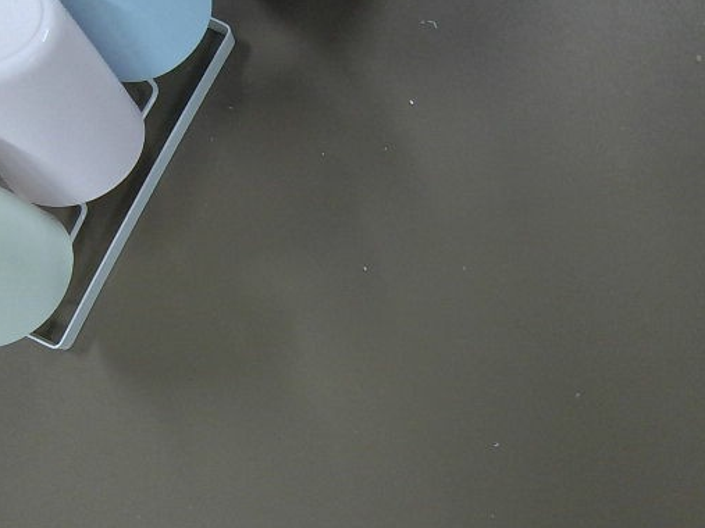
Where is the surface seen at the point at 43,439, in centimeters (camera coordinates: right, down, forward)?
(-18.3, 10.4, 37.4)

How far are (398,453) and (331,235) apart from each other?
135mm

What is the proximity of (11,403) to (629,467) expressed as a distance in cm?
36.2

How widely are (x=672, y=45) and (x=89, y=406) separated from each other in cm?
42.1

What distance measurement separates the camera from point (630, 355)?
37.8 centimetres

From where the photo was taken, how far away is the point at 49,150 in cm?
28.2

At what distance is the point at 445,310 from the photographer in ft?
1.266

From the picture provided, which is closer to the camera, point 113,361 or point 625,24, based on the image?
point 113,361

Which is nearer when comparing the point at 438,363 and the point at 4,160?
the point at 4,160

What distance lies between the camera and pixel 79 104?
28.0 centimetres

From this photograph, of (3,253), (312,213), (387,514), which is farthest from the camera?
(312,213)

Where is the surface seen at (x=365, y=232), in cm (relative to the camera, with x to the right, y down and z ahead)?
(0.8, -1.9, 39.6)

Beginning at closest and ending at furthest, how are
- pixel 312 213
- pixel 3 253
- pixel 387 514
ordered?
pixel 3 253 → pixel 387 514 → pixel 312 213

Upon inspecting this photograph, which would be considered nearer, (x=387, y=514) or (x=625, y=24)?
(x=387, y=514)

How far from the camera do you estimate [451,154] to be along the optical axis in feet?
1.326

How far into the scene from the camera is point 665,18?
0.419 m

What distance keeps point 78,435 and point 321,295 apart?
166 mm

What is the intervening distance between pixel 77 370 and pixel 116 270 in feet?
0.211

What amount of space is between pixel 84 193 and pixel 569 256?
0.272m

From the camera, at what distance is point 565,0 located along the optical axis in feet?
1.386

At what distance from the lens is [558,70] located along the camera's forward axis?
41.4cm

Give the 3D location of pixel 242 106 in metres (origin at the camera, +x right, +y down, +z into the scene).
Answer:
(-0.070, -0.100, 0.412)

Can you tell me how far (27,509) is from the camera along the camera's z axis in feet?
1.202
